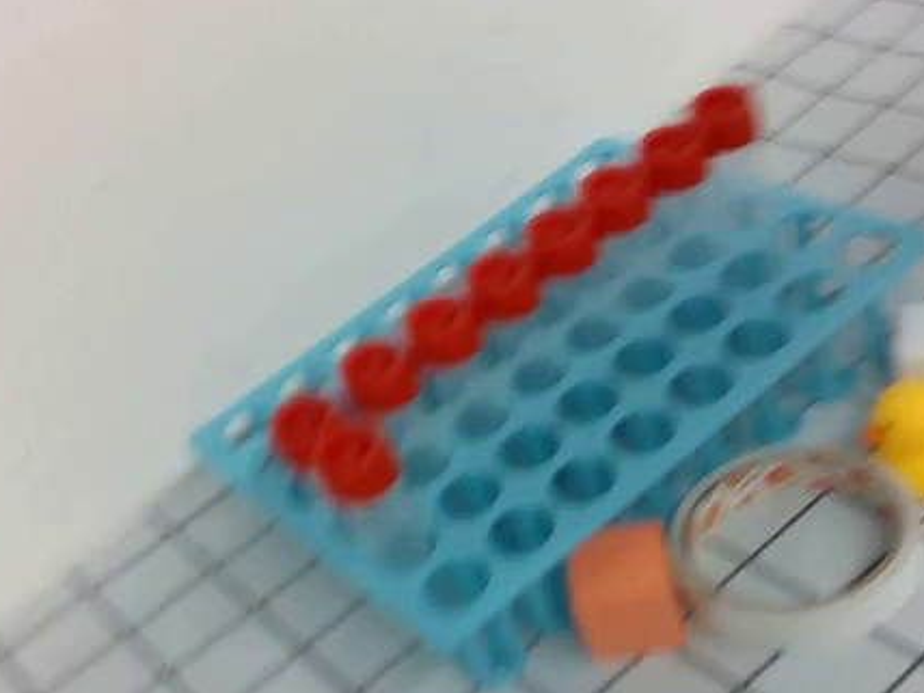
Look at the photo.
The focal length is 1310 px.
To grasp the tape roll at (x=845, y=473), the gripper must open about 0.087 meters.
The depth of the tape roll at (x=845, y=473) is 0.510 meters.
